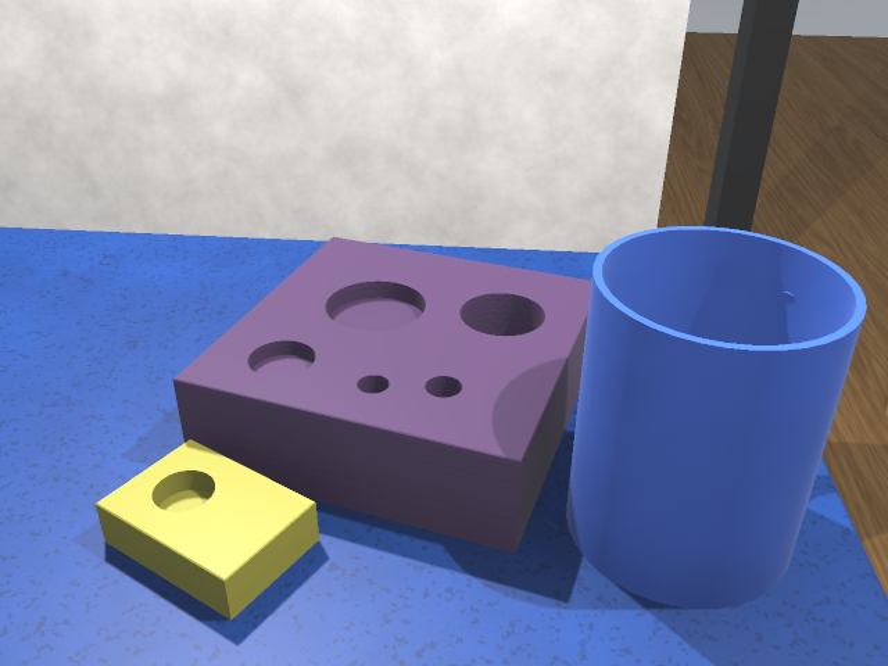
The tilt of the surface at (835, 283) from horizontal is 89 degrees.
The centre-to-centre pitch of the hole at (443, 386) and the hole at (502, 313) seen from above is 6.6 centimetres.
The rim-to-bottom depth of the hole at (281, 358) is 0.7 centimetres.
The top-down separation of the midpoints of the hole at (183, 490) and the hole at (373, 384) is 8.0 centimetres.
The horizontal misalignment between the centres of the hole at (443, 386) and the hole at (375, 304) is 7.4 centimetres.
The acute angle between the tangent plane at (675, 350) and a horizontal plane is 90 degrees.
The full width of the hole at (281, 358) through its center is 2.9 centimetres.
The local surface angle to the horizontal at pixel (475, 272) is 0 degrees.
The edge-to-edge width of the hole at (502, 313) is 4.0 centimetres.
